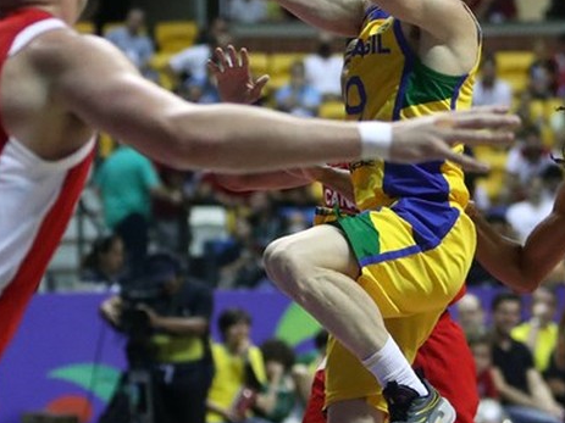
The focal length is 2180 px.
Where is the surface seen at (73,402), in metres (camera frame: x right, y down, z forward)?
(-1.52, 1.40, 15.88)

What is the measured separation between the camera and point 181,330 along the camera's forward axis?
15.2 metres

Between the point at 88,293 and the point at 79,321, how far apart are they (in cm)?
23

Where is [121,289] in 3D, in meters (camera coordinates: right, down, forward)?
(-1.15, 0.56, 15.55)

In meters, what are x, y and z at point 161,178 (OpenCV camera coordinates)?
(-1.04, -0.28, 18.83)

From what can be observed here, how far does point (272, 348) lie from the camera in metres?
16.0

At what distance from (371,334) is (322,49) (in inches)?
659

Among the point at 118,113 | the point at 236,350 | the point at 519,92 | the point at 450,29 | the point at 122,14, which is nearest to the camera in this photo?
the point at 118,113

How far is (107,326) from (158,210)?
2098 millimetres

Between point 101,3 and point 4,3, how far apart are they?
2346 cm

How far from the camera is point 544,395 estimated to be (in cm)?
1636

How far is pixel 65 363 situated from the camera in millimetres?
15864

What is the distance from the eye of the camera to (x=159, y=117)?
13.7 ft

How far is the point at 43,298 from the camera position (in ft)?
51.8

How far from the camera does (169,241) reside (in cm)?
1754

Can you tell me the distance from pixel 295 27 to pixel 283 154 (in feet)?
66.9

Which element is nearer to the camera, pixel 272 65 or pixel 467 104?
pixel 467 104

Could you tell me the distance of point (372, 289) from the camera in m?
6.59

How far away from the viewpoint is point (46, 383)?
51.8ft

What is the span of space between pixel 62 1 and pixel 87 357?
11.6m

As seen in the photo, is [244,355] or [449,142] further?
[244,355]

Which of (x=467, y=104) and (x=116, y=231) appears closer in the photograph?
(x=467, y=104)

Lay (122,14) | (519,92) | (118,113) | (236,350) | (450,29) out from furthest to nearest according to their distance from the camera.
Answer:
1. (122,14)
2. (519,92)
3. (236,350)
4. (450,29)
5. (118,113)
